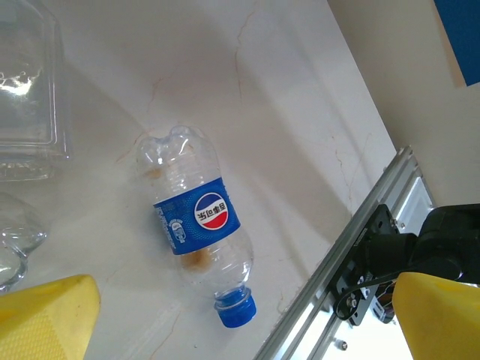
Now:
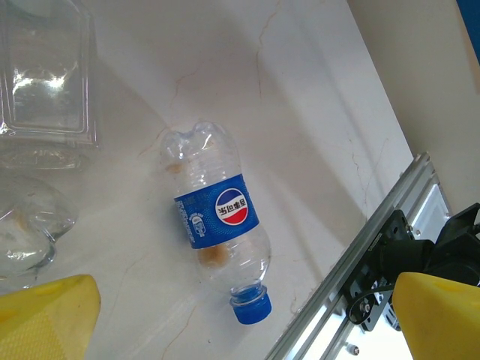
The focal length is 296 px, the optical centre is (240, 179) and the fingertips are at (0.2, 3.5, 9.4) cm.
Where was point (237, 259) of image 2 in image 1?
[219, 263]
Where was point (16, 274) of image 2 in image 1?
out of view
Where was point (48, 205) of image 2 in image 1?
[17, 220]
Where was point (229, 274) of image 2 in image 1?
[212, 278]
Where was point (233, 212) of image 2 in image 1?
[213, 217]
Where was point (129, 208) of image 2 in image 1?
[107, 217]
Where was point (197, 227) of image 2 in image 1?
[177, 233]
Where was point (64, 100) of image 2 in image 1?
[30, 111]
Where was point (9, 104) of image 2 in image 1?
out of view
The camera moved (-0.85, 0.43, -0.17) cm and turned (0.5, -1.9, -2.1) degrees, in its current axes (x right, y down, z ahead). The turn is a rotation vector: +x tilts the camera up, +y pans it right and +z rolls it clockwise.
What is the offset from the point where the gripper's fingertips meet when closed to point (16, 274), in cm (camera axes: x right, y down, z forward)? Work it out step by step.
In image 1: out of view, so can't triangulate
Depth ≈ 14.4 cm
Right of the camera ≈ -11.1 cm
Down from the camera ≈ 4.7 cm
Offset = (right, down, depth) - fingertips = (-11.1, 4.7, 14.4) - (0.2, 3.5, 9.4) = (-11.3, 1.2, 5.0) cm
Between the fingers? no
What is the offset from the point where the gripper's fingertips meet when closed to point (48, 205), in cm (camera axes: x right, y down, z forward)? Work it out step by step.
In image 1: (17, 220)
Lens distortion: small
With the camera's turn undone = (17, 220) rotated by (-0.5, 1.9, 2.1) degrees = (30, 214)
Parallax in x = 30 - 48 = -18 px
Pixels from centre = 30 - 240 = -210 px
Depth = (focal length × move right - pixels from centre × move ahead) / parallax = (296 × (-0.85) - (-210) × (-0.17)) / (-18) = (-251.6 - 35.7) / (-18) = -287.3 / (-18) = 16.0 cm
Right of the camera = (x - centre x) × depth / focal length = (48 - 240) × 16.0 / 296 = -10.4 cm
Down from the camera = (y - centre y) × depth / focal length = (205 - 179) × 16.0 / 296 = 1.4 cm
Offset = (right, down, depth) - fingertips = (-10.4, 1.4, 16.0) - (0.2, 3.5, 9.4) = (-10.6, -2.1, 6.6) cm
Between the fingers? no
